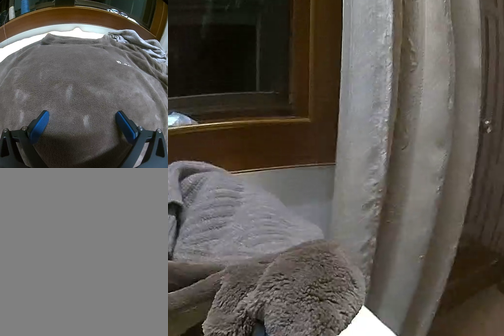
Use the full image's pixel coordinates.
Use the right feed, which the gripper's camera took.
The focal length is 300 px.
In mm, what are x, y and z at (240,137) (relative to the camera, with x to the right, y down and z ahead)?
(-193, -68, 603)

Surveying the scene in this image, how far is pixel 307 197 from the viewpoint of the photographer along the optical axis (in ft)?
2.293

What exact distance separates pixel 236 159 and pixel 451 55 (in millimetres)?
549

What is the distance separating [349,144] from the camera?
2.190ft

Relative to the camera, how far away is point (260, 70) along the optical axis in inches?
27.34

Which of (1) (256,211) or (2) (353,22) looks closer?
(1) (256,211)

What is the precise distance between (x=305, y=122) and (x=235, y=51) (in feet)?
0.790

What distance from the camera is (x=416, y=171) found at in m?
0.690

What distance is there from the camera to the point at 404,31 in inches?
25.49

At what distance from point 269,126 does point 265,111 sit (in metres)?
0.073

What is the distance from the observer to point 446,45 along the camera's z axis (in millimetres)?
637

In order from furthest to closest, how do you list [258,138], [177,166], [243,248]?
[258,138] > [177,166] > [243,248]

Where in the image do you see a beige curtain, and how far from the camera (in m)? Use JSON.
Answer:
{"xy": [409, 123], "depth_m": 0.679}

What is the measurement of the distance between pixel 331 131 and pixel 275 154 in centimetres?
15.5

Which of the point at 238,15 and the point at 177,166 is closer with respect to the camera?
the point at 177,166

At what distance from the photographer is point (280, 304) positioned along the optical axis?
0.092m

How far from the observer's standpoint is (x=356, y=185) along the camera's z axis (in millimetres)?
661

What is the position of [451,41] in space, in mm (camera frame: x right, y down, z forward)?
(276, -313, 640)
